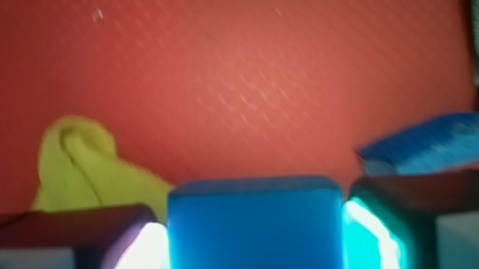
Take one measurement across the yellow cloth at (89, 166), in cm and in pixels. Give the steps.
Actual span ≈ 5.5 cm
Edges: (39, 161), (149, 172)
Apparent span = √((149 − 39)² + (172 − 161)²) = 111 px
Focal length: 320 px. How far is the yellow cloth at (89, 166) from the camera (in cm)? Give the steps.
Depth = focal length × actual span ÷ apparent span = 320 × 5.5 ÷ 111 = 15.9 cm
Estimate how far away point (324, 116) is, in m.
0.177
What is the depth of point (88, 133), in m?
0.159
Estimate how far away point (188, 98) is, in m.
0.170
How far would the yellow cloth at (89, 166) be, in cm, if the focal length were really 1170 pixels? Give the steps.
Depth = focal length × actual span ÷ apparent span = 1170 × 5.5 ÷ 111 = 58.0 cm
